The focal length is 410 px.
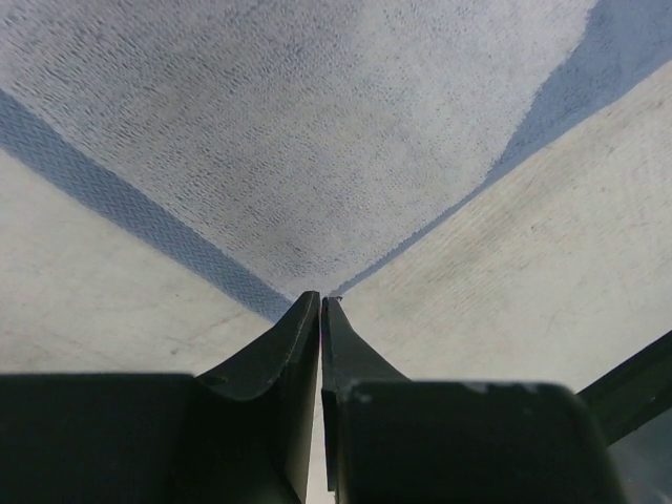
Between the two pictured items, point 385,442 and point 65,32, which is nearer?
point 385,442

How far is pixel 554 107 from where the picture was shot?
15.8 centimetres

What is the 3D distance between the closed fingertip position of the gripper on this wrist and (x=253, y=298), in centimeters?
3.8

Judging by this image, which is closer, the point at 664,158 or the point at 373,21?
the point at 373,21

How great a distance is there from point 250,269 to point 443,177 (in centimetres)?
8.5

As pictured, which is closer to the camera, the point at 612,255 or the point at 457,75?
the point at 457,75

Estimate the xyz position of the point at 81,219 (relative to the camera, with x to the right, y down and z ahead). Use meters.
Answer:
(-0.083, -0.012, 0.135)

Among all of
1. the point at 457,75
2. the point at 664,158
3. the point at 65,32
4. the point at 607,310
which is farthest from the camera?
the point at 607,310

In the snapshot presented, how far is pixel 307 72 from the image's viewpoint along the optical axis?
12.8 cm

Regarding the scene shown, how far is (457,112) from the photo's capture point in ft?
0.49

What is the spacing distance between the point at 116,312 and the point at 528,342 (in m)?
0.22

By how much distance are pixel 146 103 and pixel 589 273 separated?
0.23m

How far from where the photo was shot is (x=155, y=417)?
0.03 metres

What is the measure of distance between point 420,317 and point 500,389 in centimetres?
18.0

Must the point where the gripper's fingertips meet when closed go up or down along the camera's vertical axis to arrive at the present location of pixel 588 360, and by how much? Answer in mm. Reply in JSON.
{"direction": "down", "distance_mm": 55}

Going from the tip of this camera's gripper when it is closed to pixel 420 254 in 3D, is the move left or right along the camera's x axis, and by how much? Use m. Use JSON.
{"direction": "right", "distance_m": 0.044}

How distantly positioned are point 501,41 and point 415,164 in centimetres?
4.9

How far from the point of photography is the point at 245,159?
13.8cm

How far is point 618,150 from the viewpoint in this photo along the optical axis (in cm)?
18.0

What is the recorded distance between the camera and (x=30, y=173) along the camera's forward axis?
0.404 feet

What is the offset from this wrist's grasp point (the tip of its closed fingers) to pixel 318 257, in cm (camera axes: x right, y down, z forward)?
(-0.1, -1.7, 2.1)

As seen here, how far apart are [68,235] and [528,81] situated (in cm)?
17.0

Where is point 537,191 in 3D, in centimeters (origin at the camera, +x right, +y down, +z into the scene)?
(9.0, -2.9, 18.1)

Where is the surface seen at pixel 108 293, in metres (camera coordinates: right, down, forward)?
(-0.085, 0.014, 0.154)

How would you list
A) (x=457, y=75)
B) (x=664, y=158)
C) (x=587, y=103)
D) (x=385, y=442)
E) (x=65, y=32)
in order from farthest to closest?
(x=664, y=158), (x=587, y=103), (x=457, y=75), (x=65, y=32), (x=385, y=442)

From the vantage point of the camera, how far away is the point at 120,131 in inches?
4.85

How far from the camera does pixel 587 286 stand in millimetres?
232
